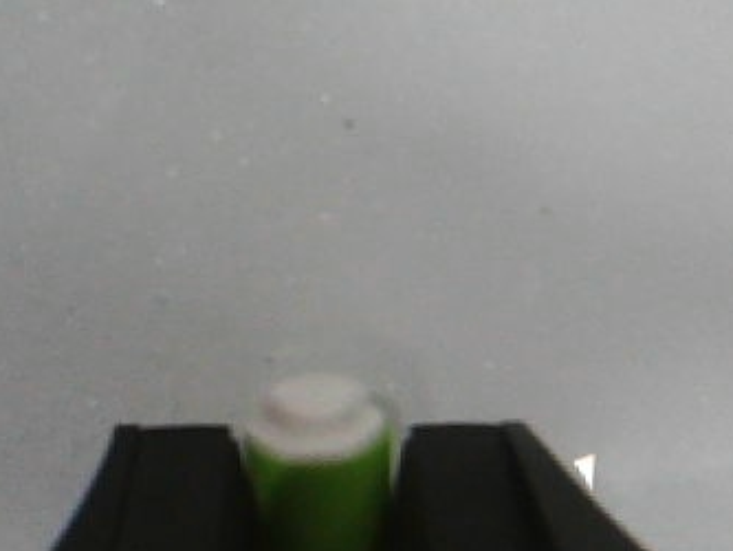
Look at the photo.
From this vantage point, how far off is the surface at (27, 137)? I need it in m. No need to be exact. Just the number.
0.12
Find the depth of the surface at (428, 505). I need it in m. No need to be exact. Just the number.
0.10
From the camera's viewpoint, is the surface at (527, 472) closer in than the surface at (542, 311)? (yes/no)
Yes.
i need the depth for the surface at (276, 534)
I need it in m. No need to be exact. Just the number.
0.11
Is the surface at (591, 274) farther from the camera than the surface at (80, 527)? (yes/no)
Yes.
